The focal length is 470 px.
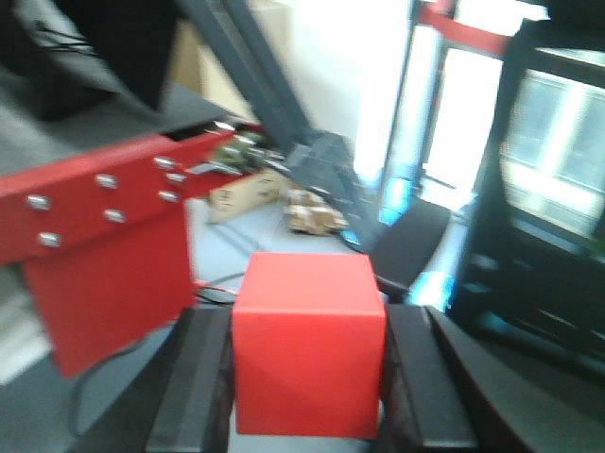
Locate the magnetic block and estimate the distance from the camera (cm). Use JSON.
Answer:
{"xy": [308, 341], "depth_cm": 9.8}

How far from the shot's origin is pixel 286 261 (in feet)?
0.41

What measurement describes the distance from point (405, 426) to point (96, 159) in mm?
621

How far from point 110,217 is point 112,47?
23.0 cm

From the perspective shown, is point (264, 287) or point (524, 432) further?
point (264, 287)

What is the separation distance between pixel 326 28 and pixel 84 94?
1.13 metres

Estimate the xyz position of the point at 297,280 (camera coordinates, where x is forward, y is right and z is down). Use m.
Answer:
(0.112, -0.002, 0.017)

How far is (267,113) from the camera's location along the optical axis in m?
0.75

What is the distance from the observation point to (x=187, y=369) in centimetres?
8.2

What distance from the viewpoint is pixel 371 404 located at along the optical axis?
0.10 metres

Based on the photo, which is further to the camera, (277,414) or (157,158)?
(157,158)

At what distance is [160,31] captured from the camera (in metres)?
0.62

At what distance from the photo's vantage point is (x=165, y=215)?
2.472 ft

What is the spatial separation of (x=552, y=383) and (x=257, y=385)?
2.809 feet

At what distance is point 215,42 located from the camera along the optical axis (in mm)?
633

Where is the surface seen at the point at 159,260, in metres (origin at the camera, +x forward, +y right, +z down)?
(0.767, -0.237, 0.085)

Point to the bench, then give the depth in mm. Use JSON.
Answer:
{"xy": [95, 202], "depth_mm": 548}

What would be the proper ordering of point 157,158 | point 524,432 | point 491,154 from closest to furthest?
point 524,432 < point 157,158 < point 491,154

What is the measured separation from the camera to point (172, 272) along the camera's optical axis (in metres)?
0.82
